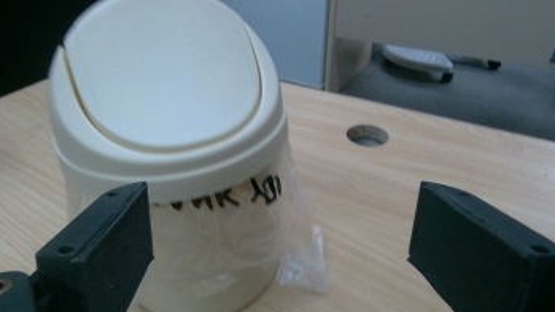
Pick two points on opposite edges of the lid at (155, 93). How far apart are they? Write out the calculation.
Actual size ~ 11.2 cm
Edge pixels: (52, 111), (274, 73)
Size in pixels = sqrt((274 - 52)**2 + (111 - 73)**2) = 225 px
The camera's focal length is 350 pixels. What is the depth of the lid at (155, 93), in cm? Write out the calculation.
Distance = focal length * actual size / size in pixels = 350 * 11.2 / 225 = 17.4 cm
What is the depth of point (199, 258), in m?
0.191
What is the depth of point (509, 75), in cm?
178.1
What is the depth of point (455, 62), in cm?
192.7
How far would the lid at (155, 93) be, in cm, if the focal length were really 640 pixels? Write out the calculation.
Distance = focal length * actual size / size in pixels = 640 * 11.2 / 225 = 31.9 cm
